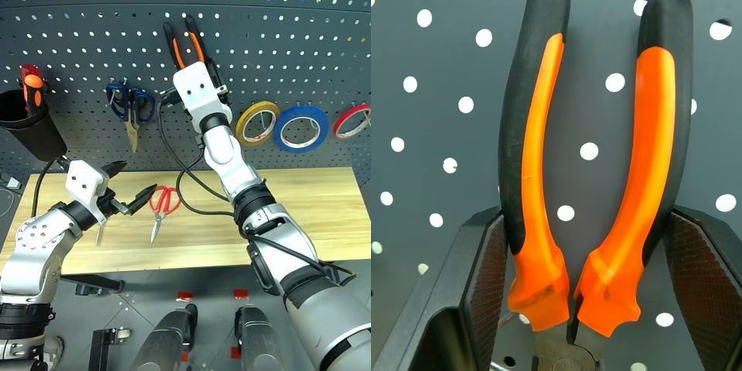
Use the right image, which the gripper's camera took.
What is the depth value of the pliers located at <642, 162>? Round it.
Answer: About 9 cm
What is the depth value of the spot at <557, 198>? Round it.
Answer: About 11 cm
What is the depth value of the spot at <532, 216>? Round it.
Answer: About 9 cm
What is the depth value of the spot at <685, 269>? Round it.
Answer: About 8 cm
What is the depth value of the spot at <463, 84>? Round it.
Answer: About 11 cm
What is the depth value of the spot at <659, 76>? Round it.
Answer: About 8 cm
